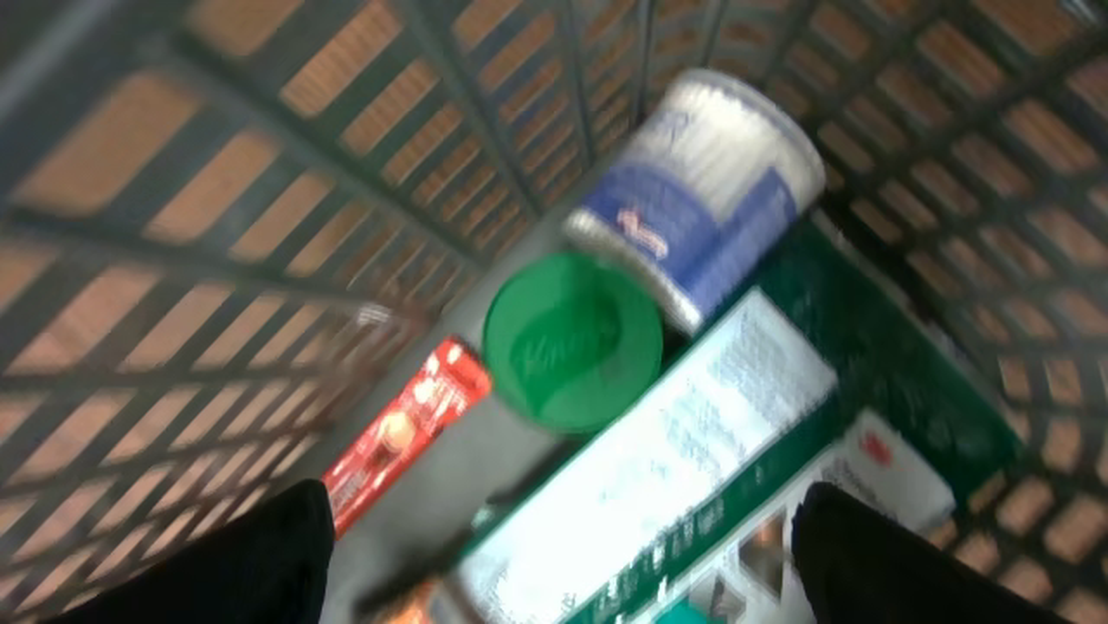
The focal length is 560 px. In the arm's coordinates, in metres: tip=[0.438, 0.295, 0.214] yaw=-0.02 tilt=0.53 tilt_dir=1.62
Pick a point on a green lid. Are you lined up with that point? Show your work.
Green lid: pixel (572, 347)
Where the gripper would land: (566, 425)
Offset right in the picture ≈ 0.001 m
Offset up in the picture ≈ 0.029 m
Picture right, in the arm's axes = (cos(yaw), sin(yaw)) = (cos(-0.02), sin(-0.02)) = (1.000, -0.020)
Picture up, in the arm's axes = (-sin(yaw), cos(yaw)) = (0.020, 1.000)
Move = offset right · picture right + offset up · picture up = 0.001 · (1.000, -0.020) + 0.029 · (0.020, 1.000) = (0.002, 0.029) m
New position = tip + move = (0.438, 0.295) + (0.002, 0.029) = (0.440, 0.324) m
Length of the move = √(0.002² + 0.029²) = 0.029 m
Lined up (within 0.02 m)? 0.029 ≥ 0.02, so no
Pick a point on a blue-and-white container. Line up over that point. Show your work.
Blue-and-white container: pixel (702, 193)
Where the gripper would land: (566, 425)
Offset right in the picture ≈ 0.049 m
Offset up in the picture ≈ 0.087 m
Picture right, in the arm's axes = (cos(yaw), sin(yaw)) = (cos(-0.02), sin(-0.02)) = (1.000, -0.020)
Picture up, in the arm's axes = (-sin(yaw), cos(yaw)) = (0.020, 1.000)
Move = offset right · picture right + offset up · picture up = 0.049 · (1.000, -0.020) + 0.087 · (0.020, 1.000) = (0.051, 0.086) m
New position = tip + move = (0.438, 0.295) + (0.051, 0.086) = (0.489, 0.381) m
Length of the move = √(0.051² + 0.086²) = 0.100 m
Already lined up (within 0.02 m)? 0.100 ≥ 0.02, so no
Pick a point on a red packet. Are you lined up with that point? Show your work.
Red packet: pixel (447, 387)
Where the gripper would land: (566, 425)
Offset right in the picture ≈ -0.062 m
Offset up in the picture ≈ 0.009 m
Picture right, in the arm's axes = (cos(yaw), sin(yaw)) = (cos(-0.02), sin(-0.02)) = (1.000, -0.020)
Picture up, in the arm's axes = (-sin(yaw), cos(yaw)) = (0.020, 1.000)
Move = offset right · picture right + offset up · picture up = -0.062 · (1.000, -0.020) + 0.009 · (0.020, 1.000) = (-0.062, 0.010) m
New position = tip + move = (0.438, 0.295) + (-0.062, 0.010) = (0.376, 0.305) m
Length of the move = √((-0.062)² + 0.010²) = 0.063 m
Lined up (within 0.02 m)? 0.063 ≥ 0.02, so no
